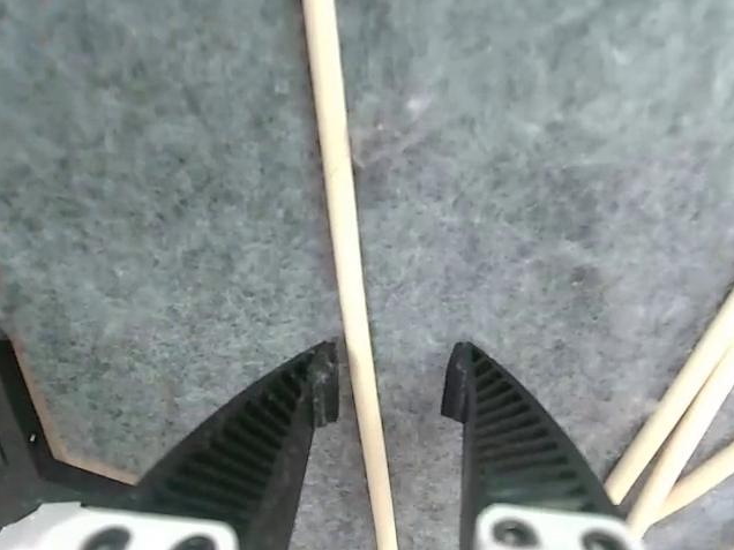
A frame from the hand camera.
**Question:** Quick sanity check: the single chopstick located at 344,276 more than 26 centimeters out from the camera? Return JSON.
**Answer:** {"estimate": false}

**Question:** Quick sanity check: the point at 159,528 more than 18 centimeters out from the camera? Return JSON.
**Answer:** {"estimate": false}

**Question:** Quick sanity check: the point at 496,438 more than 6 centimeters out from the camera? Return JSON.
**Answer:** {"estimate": true}

